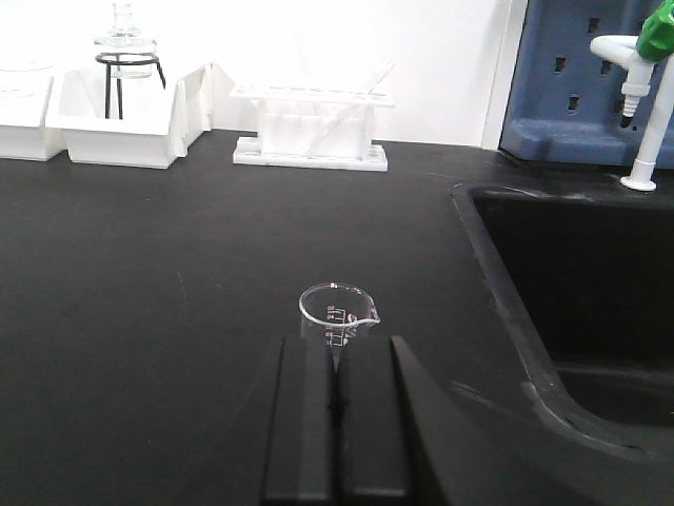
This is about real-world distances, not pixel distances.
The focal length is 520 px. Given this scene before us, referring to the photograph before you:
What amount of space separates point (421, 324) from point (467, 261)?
0.401ft

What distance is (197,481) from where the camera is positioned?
0.235ft

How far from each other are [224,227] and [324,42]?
40.4 cm

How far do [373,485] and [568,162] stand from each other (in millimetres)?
778

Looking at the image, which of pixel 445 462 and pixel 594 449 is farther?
pixel 594 449

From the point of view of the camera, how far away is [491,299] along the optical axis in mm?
445

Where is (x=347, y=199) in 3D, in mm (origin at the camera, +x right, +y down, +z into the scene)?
(11, -43, 633)

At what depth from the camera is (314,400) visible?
9.3cm

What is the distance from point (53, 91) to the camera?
0.662m

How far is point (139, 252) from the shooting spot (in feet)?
1.595

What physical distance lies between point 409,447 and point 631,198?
72.1cm

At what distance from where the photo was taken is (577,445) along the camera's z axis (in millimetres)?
306

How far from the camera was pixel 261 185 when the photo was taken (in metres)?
0.661

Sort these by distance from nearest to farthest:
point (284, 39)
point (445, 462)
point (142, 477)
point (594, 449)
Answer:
point (445, 462)
point (142, 477)
point (594, 449)
point (284, 39)

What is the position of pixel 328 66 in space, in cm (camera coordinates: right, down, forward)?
(-1.5, -26.5, 82.6)

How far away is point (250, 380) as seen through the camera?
1.123 ft

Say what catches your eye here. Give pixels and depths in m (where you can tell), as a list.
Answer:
- tap [637, 79]: 0.521 m
- beaker [337, 314]

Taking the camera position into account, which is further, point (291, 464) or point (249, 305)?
point (249, 305)
